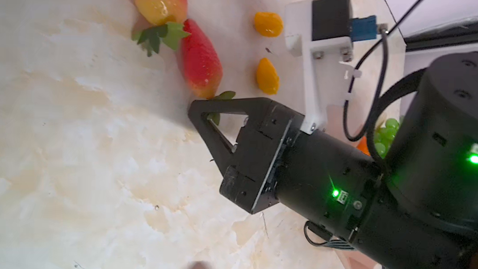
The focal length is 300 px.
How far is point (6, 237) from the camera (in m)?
0.168
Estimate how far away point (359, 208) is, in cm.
17.6
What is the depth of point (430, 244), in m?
0.159
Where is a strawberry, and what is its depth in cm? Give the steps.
Position in the image: (200, 60)
Opposite edges: (181, 63), (217, 53)
Apparent size = √((217 − 181)² + (63 − 53)²) = 37 px
True size ≈ 3.0 cm
Depth = focal length × true size / apparent size = 300 × 3.0 / 37 = 24.3 cm
